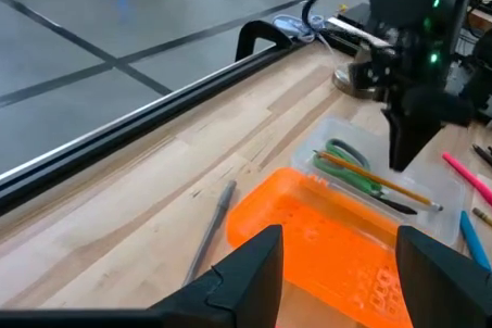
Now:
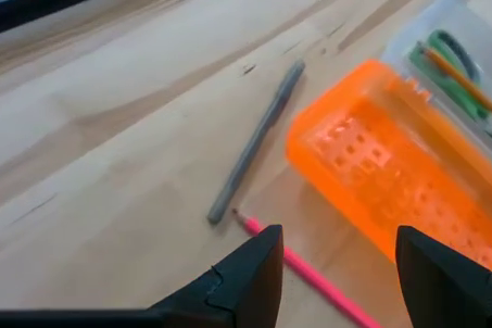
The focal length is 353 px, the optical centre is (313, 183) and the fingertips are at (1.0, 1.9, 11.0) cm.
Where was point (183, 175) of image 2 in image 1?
[157, 272]
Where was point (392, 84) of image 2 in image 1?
[300, 181]
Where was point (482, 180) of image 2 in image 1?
[386, 233]
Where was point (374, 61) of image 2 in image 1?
[283, 168]
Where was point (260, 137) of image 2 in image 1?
[210, 236]
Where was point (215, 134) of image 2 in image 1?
[177, 240]
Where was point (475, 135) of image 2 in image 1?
[371, 203]
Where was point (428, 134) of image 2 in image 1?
[336, 209]
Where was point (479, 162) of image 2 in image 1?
[376, 219]
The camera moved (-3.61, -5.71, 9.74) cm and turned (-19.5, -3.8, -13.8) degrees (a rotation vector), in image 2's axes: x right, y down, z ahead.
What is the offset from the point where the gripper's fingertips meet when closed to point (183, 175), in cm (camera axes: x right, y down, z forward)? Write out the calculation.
Match in image 1: (157, 272)
Lens distortion: small
Corrected for the turn = (157, 272) rotated by (19.5, 3.8, 13.8) degrees = (184, 115)
Parallax in y = 115 - 175 = -60 px
Pixels from centre = 115 - 183 = -68 px
Depth = (focal length × move down - pixels from centre × move ahead) / parallax = (353 × (-5.71) - (-68) × 9.74) / (-60) = (-2015.63 - (-662.32)) / (-60) = -1353.31 / (-60) = 22.6 cm
Right of the camera = (x - centre x) × depth / focal length = (183 - 313) × 22.6 / 353 = -8.3 cm
Down from the camera = (y - centre y) × depth / focal length = (175 - 183) × 22.6 / 353 = -0.5 cm
Offset = (right, down, depth) - fingertips = (-8.3, -0.5, 22.6) - (1.0, 1.9, 11.0) = (-9.3, -2.4, 11.6) cm
Between the fingers? no
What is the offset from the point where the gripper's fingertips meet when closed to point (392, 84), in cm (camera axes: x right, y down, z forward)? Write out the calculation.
Match in image 1: (300, 181)
Lens distortion: small
Corrected for the turn = (300, 181) rotated by (19.5, 3.8, 13.8) degrees = (339, 57)
Parallax in x = 339 - 392 = -53 px
Pixels from centre = 339 - 313 = 26 px
Depth = (focal length × move right - pixels from centre × move ahead) / parallax = (353 × (-3.61) - 26 × 9.74) / (-53) = (-1274.33 - 253.24) / (-53) = -1527.57 / (-53) = 28.8 cm
Right of the camera = (x - centre x) × depth / focal length = (392 - 313) × 28.8 / 353 = 6.4 cm
Down from the camera = (y - centre y) × depth / focal length = (84 - 183) × 28.8 / 353 = -8.1 cm
Offset = (right, down, depth) - fingertips = (6.4, -8.1, 28.8) - (1.0, 1.9, 11.0) = (5.4, -10.0, 17.8) cm
Between the fingers? no
